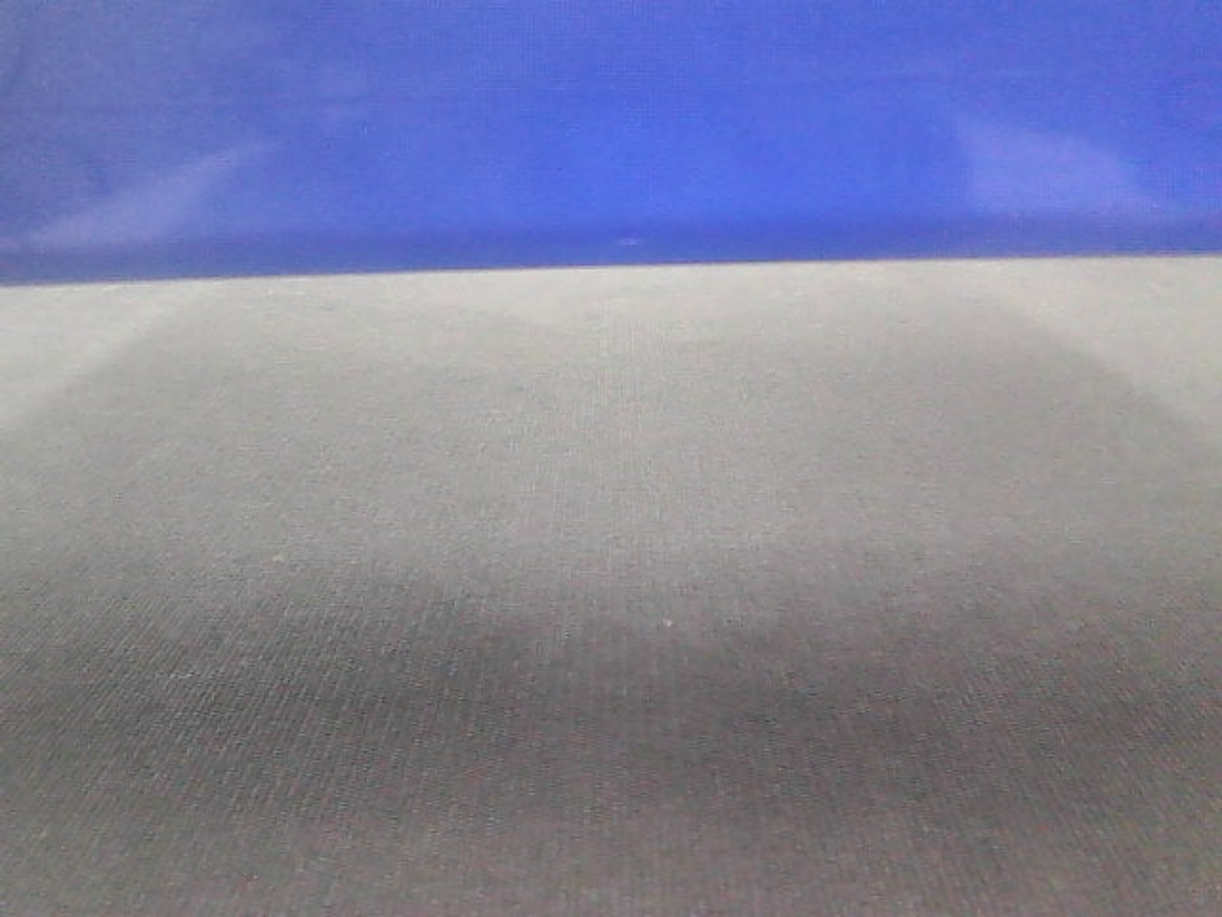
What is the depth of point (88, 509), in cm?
40.3
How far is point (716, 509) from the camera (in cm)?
39.4
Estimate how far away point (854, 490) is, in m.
0.405
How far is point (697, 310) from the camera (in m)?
0.660
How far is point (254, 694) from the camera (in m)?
0.291
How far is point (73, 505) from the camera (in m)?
0.407
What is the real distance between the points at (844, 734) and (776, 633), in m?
0.054
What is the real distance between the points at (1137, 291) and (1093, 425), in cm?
27.1
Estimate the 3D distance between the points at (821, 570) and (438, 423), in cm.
22.8
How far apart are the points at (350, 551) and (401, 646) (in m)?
0.070
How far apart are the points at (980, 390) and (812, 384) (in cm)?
9.0
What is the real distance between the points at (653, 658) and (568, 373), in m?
0.286
